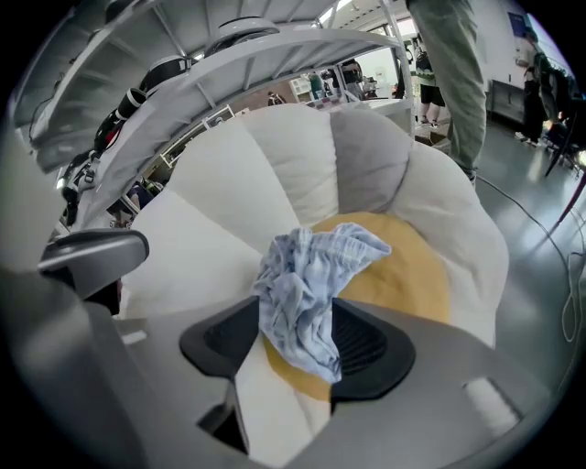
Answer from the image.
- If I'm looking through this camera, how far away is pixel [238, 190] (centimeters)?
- About 28.5 centimeters.
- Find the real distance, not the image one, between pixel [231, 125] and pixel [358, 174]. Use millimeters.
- About 345 millimeters.
